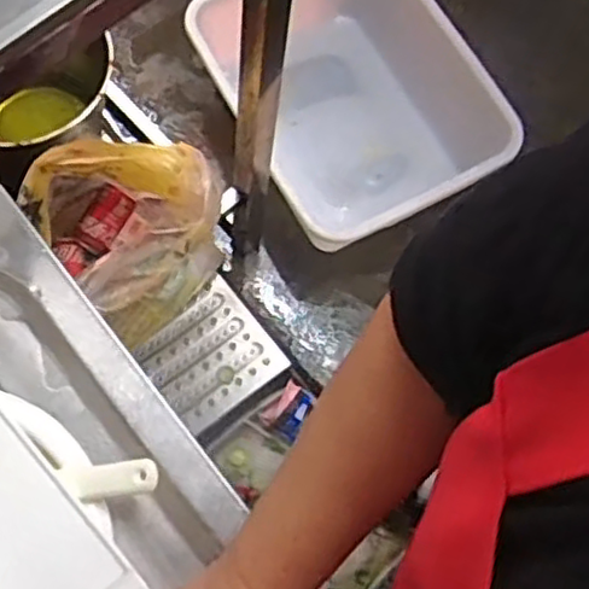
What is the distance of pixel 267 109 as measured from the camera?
102.5 centimetres

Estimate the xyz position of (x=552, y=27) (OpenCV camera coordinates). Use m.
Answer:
(0.513, -0.541, 1.687)

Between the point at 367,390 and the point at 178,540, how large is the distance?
0.192 metres

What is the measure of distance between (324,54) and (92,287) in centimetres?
74.6

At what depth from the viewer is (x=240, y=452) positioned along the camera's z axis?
4.516ft

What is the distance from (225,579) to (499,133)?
42.42 inches

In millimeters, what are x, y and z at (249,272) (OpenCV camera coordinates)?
(-86, -39, 1423)

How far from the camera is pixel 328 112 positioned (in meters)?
1.542

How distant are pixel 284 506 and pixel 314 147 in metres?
1.137

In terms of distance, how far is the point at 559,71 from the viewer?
1.677 meters

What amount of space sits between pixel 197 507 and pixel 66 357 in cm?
14.4

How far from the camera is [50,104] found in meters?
1.269

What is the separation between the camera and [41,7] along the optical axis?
0.576 metres

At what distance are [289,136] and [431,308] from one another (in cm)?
117.9

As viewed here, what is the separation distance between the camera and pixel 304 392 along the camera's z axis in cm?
139.3

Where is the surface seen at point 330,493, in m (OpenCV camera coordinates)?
(0.019, 0.113, 0.451)

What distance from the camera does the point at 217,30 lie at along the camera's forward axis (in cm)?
138.6

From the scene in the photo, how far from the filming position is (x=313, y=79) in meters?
1.530
